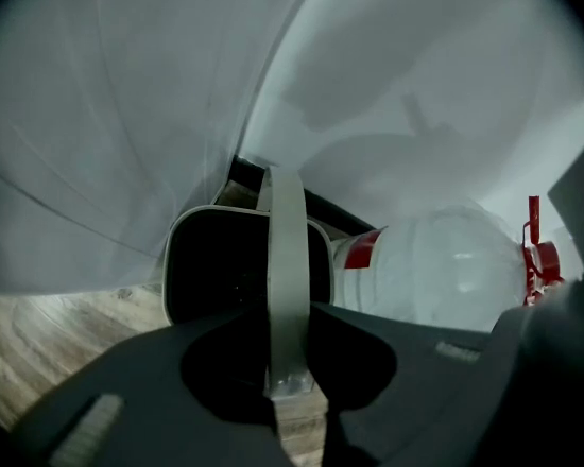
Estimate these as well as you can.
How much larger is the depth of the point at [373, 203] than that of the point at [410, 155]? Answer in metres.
0.152 meters.
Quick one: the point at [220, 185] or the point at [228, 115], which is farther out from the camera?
The point at [220, 185].
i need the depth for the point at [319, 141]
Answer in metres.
0.260 meters.
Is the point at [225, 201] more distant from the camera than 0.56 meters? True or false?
False.
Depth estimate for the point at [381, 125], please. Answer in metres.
0.205 meters.
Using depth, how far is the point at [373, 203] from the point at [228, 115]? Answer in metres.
0.378 meters.
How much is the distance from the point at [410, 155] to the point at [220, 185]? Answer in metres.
0.385 meters.
